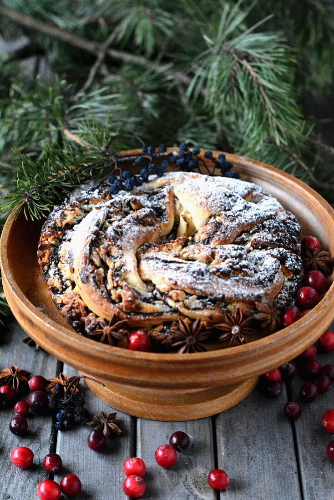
the star anise @ <235, 328> depth estimate (meters) = 0.581
width of the star anise @ <235, 328> (meters) = 0.029
camera depth of the braided wreath cake (meters) = 0.631
